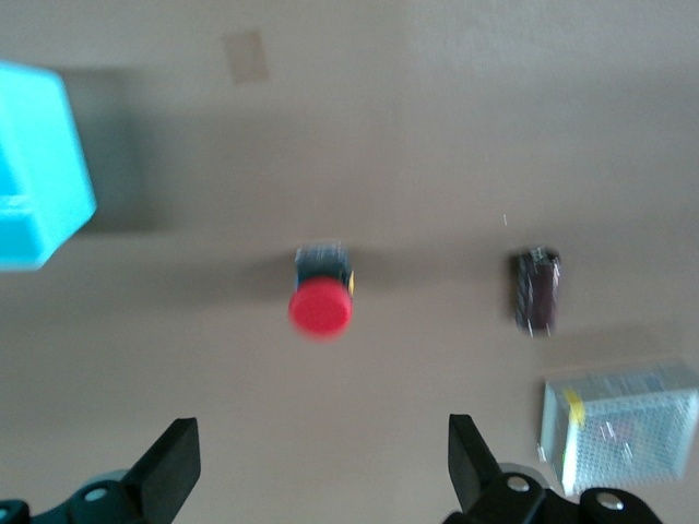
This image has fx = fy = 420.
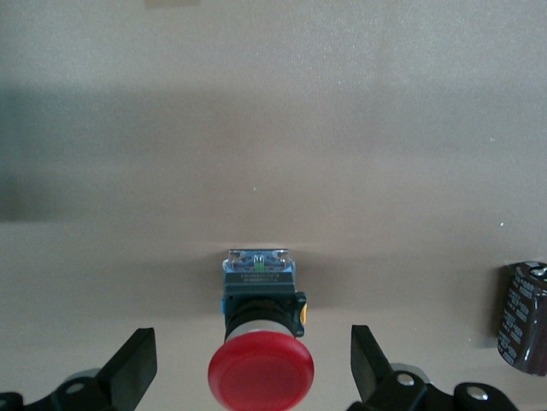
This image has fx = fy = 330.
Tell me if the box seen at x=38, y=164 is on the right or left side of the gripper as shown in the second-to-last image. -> Left
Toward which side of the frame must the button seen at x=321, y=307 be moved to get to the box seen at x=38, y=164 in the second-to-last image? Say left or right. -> Left
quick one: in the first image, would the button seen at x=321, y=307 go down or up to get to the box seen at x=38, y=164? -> Up
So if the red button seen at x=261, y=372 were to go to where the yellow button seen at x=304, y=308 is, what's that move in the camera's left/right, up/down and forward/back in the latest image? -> 1.8 centimeters right / 1.0 centimeters up / 3.8 centimeters forward
